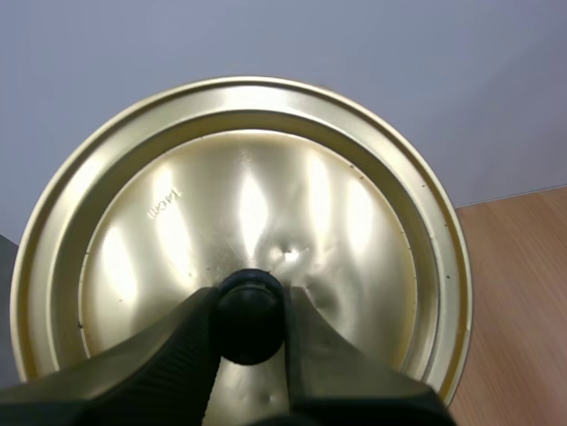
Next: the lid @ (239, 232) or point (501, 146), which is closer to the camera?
That's the lid @ (239, 232).

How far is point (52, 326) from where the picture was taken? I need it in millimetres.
It's roughly 128 millimetres from the lens.

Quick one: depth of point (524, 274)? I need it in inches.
18.2 inches or so.

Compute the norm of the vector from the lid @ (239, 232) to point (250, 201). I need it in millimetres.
I'd say 13 millimetres.

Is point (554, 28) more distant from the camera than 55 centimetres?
nope

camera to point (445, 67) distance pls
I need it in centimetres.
Maybe 36.4 centimetres.

